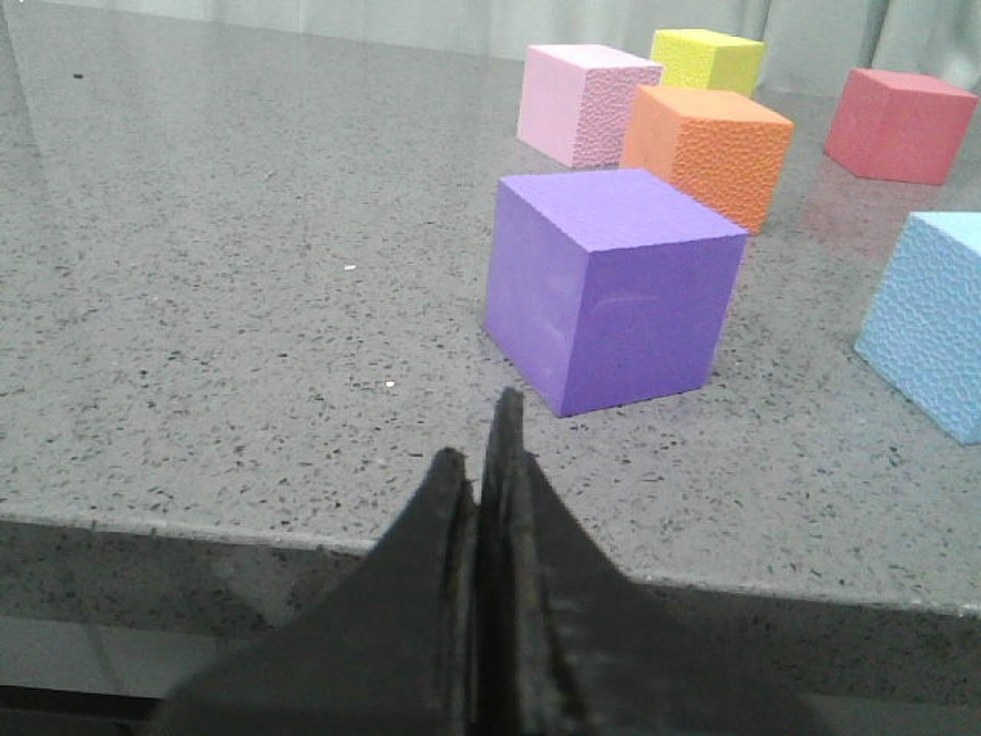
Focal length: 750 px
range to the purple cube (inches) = 8.7
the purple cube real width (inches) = 3.3
